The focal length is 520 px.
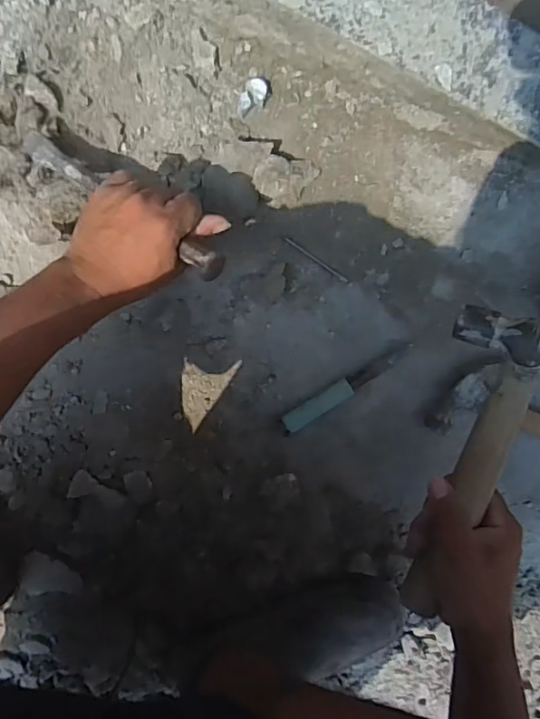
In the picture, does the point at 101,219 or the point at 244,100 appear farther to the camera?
the point at 244,100

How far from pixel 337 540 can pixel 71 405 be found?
1.065 feet

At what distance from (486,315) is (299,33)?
0.275 metres

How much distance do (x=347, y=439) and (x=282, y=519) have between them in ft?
0.382

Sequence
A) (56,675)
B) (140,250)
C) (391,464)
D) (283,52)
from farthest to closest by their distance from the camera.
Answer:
(56,675), (391,464), (283,52), (140,250)

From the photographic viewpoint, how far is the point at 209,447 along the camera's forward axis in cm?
54.9

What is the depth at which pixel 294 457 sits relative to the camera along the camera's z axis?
56.7 centimetres

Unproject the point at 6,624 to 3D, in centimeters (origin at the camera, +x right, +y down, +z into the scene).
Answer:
(-30.4, 30.6, 59.9)

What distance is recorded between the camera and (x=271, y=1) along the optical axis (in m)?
0.396

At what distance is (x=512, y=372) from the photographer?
1.268 feet

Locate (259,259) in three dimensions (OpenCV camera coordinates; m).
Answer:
(-0.010, -0.099, 0.515)

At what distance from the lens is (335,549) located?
0.580 metres

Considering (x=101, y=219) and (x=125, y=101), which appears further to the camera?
(x=125, y=101)

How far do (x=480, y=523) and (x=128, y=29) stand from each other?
520mm

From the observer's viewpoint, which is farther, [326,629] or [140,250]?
[326,629]

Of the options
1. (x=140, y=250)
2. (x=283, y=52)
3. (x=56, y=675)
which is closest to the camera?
(x=140, y=250)

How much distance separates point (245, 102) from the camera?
489 mm

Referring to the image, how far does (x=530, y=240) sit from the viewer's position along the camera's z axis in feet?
1.709

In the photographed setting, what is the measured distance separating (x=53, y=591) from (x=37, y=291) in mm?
392

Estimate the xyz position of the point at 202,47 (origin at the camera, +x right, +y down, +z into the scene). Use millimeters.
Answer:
(-62, -285, 473)

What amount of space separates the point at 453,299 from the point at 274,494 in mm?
275

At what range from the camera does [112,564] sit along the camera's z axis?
57.9 centimetres

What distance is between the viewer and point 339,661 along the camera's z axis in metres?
0.568
